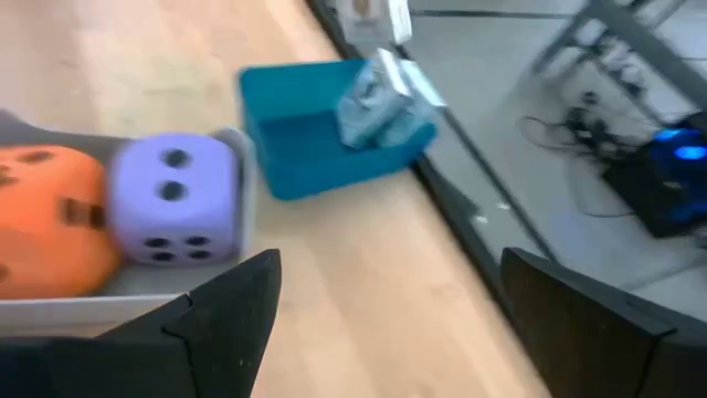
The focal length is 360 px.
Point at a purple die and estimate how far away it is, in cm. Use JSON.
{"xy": [172, 195], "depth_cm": 24.1}
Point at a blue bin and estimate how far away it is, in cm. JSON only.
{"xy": [291, 93], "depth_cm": 39.4}
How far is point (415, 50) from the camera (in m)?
2.144
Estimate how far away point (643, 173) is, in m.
1.931
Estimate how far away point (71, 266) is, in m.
0.208
